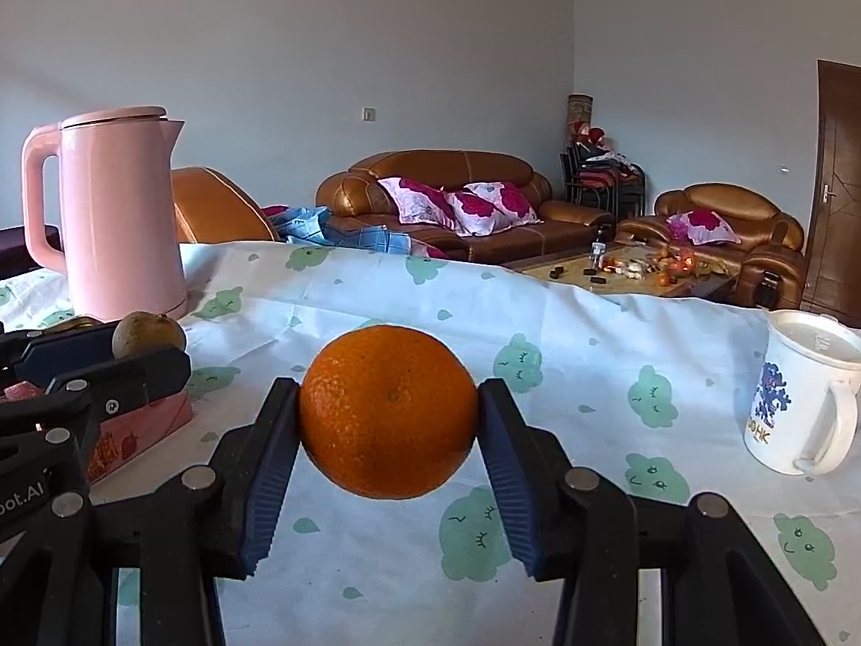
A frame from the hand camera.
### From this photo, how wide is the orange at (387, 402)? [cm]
My estimate is 4.3 cm.

